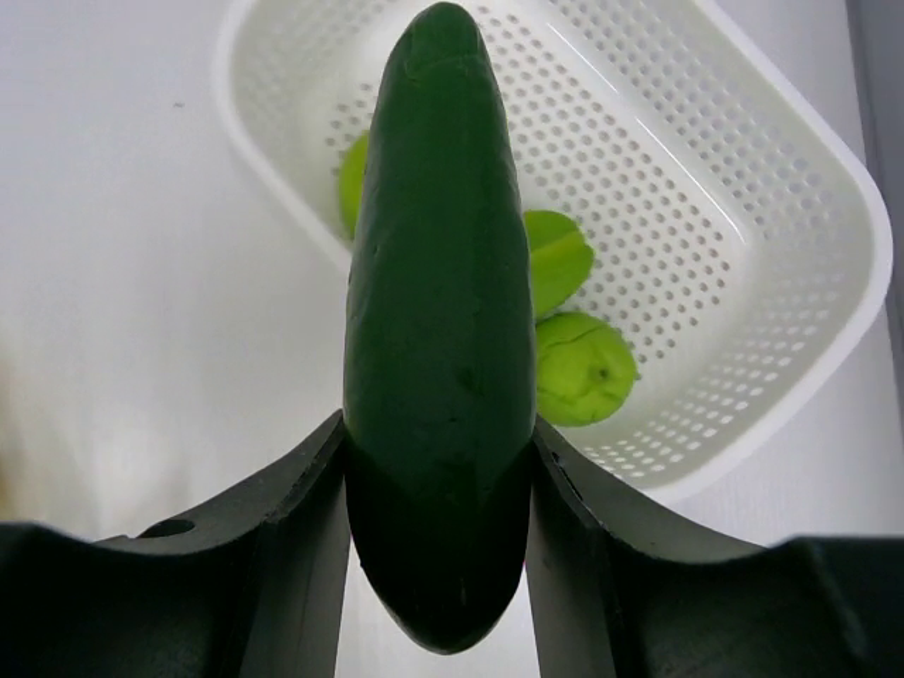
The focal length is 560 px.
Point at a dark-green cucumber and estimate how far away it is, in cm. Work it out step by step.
Location: (431, 254)
Endpoints: (346, 328), (533, 328)
Apparent size = 533 - 346 = 187 px
Real size ≈ 3.9 cm
Depth = focal length × real size / apparent size = 560 × 3.9 / 187 = 11.7 cm
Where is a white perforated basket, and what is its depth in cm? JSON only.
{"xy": [763, 312], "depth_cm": 35.3}
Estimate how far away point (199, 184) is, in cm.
36.3
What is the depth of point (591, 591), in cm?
7.4
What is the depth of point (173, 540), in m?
0.065
